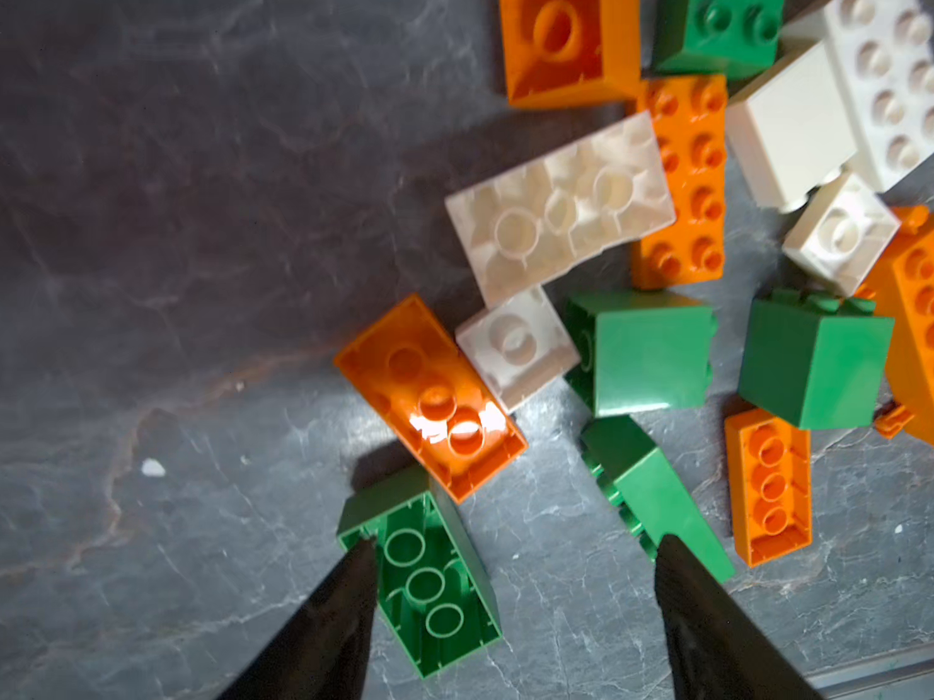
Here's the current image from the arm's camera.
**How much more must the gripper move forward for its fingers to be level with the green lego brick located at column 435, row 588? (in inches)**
Something like 1.1 inches.

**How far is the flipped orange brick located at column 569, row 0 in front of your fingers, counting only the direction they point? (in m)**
0.077 meters more.

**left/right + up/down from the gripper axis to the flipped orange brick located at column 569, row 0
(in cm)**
The in-plane displacement from the gripper axis to the flipped orange brick located at column 569, row 0 amounts to 1.4 centimeters to the right and 10.8 centimeters up.

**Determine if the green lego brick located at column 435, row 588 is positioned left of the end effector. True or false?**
True

